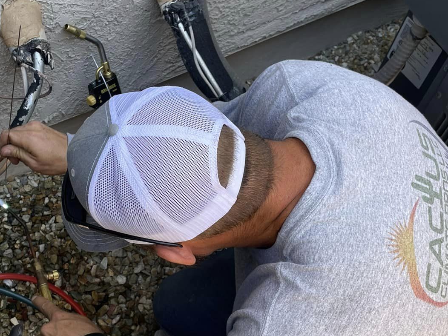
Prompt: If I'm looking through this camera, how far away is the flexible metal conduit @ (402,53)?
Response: Roughly 148.4cm.

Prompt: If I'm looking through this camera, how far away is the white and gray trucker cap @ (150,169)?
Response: Roughly 95.1cm.

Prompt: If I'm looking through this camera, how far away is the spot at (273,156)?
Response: Roughly 99.3cm.

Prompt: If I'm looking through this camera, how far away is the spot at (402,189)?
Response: Roughly 98.4cm.

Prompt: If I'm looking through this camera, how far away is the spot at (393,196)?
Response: Roughly 97.5cm.

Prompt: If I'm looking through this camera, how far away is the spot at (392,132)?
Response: Roughly 102.9cm.

